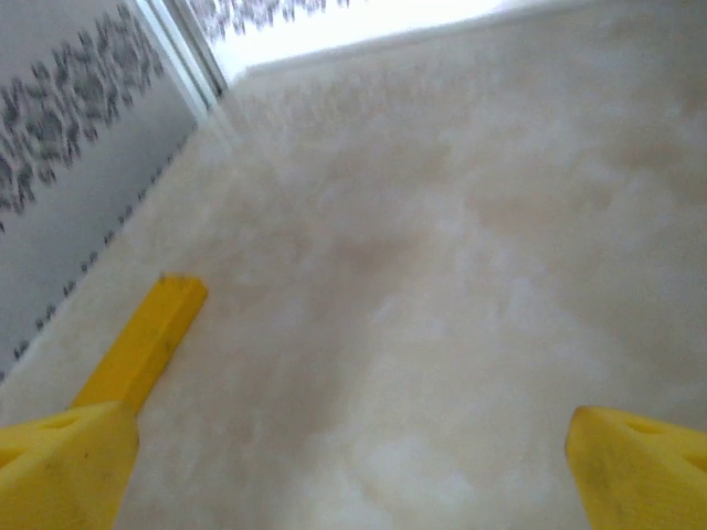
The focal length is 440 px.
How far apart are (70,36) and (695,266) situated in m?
0.47

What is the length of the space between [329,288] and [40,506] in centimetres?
16.7

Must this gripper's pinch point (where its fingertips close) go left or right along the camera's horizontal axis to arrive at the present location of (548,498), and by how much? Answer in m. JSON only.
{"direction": "right", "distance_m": 0.064}

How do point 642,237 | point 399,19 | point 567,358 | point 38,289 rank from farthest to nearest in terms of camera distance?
point 399,19 → point 38,289 → point 642,237 → point 567,358

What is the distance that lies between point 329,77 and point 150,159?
0.20 metres

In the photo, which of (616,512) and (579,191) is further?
(579,191)

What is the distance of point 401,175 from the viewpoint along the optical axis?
273mm

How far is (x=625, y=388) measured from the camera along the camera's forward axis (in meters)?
0.15

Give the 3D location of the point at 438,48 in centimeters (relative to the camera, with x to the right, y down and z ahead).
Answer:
(8.0, -19.3, 37.7)

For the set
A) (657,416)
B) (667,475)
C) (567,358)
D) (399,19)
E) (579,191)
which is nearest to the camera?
(667,475)

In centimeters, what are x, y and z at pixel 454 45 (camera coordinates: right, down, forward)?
(9.3, -19.2, 37.1)

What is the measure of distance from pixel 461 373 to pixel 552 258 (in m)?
0.07

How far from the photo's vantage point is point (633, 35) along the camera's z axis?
29.8 cm

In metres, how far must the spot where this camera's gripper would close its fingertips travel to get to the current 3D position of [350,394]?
0.09

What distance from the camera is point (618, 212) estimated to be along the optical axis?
0.670 ft

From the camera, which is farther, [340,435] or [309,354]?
[309,354]

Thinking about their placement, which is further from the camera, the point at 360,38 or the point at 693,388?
the point at 360,38

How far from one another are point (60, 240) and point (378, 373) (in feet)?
1.03

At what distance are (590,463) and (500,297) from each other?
4.38 inches

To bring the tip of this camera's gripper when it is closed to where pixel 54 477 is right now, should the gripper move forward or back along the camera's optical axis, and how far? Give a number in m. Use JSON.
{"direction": "back", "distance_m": 0.023}

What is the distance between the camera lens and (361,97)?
1.174 ft

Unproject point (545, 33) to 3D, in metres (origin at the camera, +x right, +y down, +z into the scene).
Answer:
(0.156, -0.185, 0.338)

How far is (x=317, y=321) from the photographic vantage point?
0.22m

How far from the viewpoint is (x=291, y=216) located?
0.28 metres

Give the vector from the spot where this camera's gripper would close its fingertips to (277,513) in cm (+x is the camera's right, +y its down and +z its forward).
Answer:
(-2.6, 5.7, 6.7)

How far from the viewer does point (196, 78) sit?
19.12 inches

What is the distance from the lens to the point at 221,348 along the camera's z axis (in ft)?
0.73
